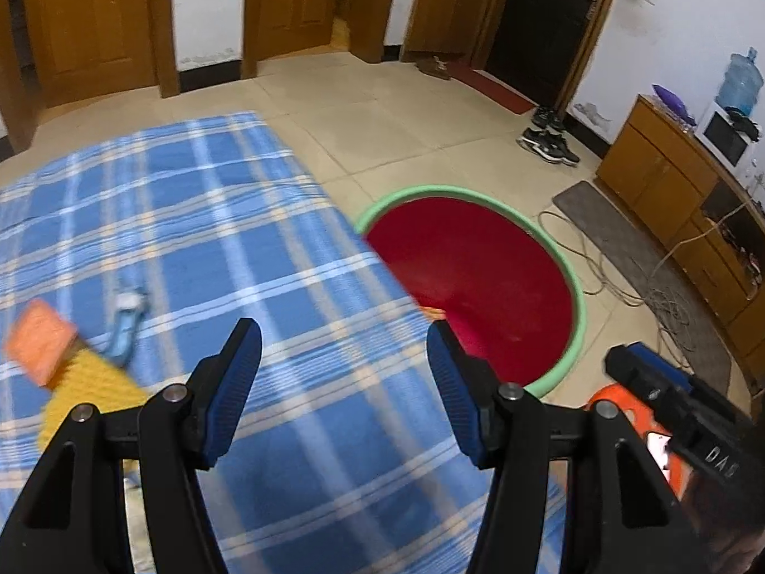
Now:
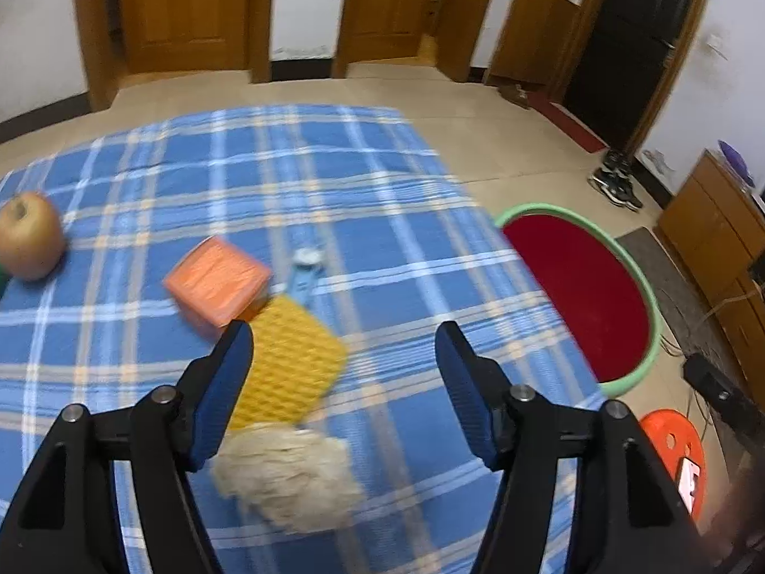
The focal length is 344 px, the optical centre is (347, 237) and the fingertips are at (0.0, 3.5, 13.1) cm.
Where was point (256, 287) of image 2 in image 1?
[64, 346]
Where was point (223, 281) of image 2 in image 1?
[39, 343]
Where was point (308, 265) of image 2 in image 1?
[130, 310]
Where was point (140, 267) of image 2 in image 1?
[9, 328]
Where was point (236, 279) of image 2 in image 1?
[49, 340]
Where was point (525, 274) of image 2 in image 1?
[384, 280]
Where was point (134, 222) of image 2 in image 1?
[4, 284]
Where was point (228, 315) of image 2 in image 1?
[44, 375]
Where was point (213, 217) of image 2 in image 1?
[60, 269]
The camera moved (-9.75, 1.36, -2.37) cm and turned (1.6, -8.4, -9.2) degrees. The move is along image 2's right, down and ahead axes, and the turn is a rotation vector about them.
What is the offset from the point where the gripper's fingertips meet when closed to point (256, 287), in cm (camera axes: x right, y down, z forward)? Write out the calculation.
Match in image 1: (64, 346)
Lens distortion: too large to triangulate
Depth by eye: about 18.2 cm
Right of the camera: about -5.0 cm
Down from the camera: about 2.7 cm
From the fingertips = (right, down, depth) - fingertips = (-5.0, 2.7, 18.2) - (0.0, 3.5, 13.1) = (-5.0, -0.8, 5.1) cm
Between the fingers? no
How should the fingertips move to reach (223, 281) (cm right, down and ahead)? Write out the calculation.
Match in image 1: (39, 343)
Lens distortion: too large to triangulate
Depth by eye: about 18.0 cm
Right of the camera: about -6.9 cm
Down from the camera: about 2.4 cm
From the fingertips = (right, down, depth) - fingertips = (-6.9, 2.4, 18.0) - (0.0, 3.5, 13.1) = (-6.9, -1.1, 4.9) cm
Between the fingers? no
